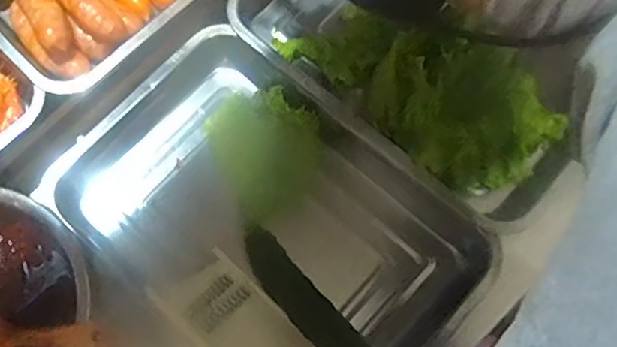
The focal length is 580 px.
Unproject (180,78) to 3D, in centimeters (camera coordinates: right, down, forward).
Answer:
(-13.0, -9.5, 57.7)

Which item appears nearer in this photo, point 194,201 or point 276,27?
point 194,201

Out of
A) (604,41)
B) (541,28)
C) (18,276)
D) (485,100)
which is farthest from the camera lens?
(485,100)

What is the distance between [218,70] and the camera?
1.906 feet

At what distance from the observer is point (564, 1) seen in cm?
34.6

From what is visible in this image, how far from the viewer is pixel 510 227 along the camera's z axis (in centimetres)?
52.6

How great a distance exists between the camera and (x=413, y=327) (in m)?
0.53

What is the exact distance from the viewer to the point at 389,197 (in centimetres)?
56.2

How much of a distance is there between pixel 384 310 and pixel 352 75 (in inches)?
8.74

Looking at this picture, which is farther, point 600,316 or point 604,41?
point 604,41

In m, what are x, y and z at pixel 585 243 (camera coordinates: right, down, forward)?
(0.117, 0.031, 0.272)

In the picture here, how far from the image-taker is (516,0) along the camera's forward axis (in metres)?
0.37

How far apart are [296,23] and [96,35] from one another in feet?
0.68

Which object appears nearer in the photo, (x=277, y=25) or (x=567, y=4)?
(x=567, y=4)

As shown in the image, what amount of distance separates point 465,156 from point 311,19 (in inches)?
8.29

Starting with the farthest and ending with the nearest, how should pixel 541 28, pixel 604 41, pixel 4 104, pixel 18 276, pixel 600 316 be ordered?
pixel 4 104, pixel 18 276, pixel 541 28, pixel 604 41, pixel 600 316

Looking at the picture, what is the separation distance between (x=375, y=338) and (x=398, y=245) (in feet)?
0.29

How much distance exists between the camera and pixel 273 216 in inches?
21.61

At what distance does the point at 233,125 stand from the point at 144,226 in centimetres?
12.9

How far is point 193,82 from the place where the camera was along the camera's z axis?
1.902ft

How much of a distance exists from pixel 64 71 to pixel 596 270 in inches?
17.79

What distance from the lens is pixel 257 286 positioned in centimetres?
51.1

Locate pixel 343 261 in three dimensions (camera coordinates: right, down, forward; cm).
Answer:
(3.0, 8.2, 54.7)
